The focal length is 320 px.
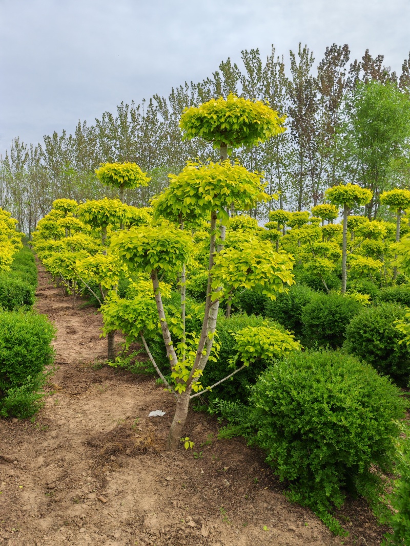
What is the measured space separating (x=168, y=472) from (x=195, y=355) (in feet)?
3.82

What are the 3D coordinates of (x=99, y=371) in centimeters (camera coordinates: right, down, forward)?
(-183, 170, 558)

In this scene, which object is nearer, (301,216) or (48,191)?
(301,216)

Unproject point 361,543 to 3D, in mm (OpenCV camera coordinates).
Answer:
(1133, 1958, 2332)

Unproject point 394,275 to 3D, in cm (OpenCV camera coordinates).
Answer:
(580, 8, 984)

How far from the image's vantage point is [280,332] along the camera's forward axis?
3.97 m

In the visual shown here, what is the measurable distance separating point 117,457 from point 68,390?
1861 millimetres

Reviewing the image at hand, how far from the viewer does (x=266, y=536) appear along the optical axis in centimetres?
240

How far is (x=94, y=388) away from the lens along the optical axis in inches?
194

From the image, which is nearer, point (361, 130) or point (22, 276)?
point (22, 276)

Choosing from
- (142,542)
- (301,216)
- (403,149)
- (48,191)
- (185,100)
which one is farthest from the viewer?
(48,191)

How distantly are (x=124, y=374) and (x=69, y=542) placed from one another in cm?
310

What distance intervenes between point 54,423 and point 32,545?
1693 millimetres

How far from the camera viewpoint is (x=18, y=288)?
817 cm

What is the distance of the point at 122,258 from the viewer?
10.8 feet

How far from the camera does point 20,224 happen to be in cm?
3503

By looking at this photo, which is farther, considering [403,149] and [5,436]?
[403,149]

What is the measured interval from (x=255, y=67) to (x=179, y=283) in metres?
20.6

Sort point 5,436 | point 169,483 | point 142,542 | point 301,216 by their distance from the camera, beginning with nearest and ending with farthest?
point 142,542, point 169,483, point 5,436, point 301,216

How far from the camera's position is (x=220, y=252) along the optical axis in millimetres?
3166

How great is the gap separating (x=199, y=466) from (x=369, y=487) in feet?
4.97

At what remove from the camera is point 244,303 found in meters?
8.25

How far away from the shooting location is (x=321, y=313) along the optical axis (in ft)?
19.8
